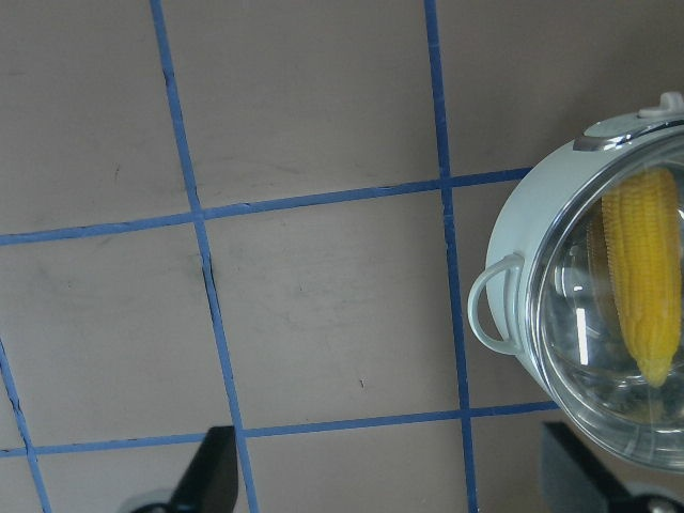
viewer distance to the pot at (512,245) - 380 mm
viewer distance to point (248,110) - 457 mm
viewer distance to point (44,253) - 498 mm
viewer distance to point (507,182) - 459 mm
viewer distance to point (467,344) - 496 mm
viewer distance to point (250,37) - 442 mm
